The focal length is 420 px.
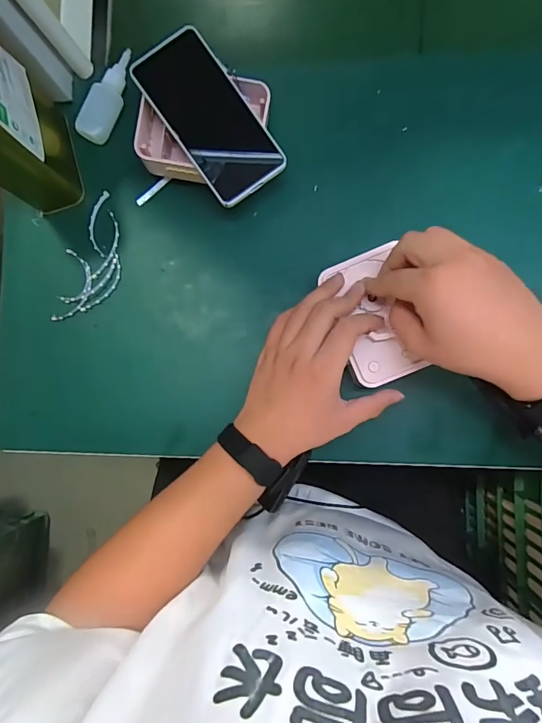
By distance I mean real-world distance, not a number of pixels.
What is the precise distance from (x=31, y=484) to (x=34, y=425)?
889 millimetres

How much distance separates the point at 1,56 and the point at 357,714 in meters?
0.565

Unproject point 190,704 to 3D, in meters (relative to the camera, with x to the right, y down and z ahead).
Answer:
(-0.044, 0.187, 0.226)

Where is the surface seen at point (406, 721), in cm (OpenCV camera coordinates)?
(7.0, 18.6, 21.5)

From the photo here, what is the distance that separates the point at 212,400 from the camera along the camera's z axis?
0.473 m

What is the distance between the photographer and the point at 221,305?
1.525 ft

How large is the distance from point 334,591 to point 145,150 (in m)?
0.453

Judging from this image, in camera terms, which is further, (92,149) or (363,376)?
(92,149)

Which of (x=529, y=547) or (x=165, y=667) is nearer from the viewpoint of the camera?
(x=165, y=667)

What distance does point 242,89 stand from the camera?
0.420 meters

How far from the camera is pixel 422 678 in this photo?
0.242 m

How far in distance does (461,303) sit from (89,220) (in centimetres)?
40.3

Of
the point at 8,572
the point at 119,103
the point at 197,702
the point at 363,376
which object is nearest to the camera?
the point at 197,702

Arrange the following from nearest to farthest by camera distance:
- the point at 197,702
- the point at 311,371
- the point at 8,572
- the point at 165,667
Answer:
1. the point at 197,702
2. the point at 165,667
3. the point at 311,371
4. the point at 8,572

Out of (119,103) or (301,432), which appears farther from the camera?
(119,103)

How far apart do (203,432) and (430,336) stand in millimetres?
267

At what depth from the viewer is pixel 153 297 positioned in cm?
47.1

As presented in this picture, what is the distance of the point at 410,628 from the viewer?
304 millimetres

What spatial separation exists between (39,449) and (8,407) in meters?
0.058

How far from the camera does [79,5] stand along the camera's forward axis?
0.590m

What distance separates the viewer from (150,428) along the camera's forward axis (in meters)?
0.474

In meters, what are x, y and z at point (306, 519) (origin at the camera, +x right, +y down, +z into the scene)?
(0.037, 0.165, 0.436)

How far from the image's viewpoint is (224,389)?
0.472 metres
